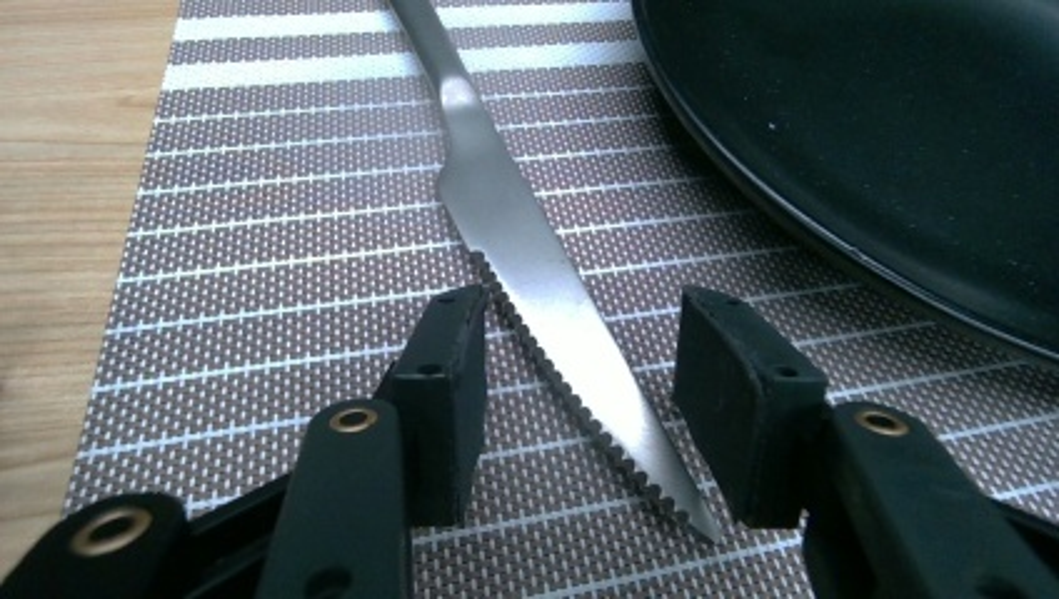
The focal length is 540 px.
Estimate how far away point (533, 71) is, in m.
0.161
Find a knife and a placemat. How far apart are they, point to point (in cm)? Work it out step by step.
Knife: pixel (513, 243), depth ~ 12.4 cm
Placemat: pixel (295, 250), depth ~ 12.3 cm
Gap across the image ~ 4.9 cm
Depth gap = 12.4 - 12.3 = 0.1 cm
Straight-line distance = sqrt(gap across the image**2 + depth gap**2) = sqrt(4.9**2 + 0.1**2) = 4.9 cm
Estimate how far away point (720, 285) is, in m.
0.126
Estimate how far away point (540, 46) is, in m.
0.168
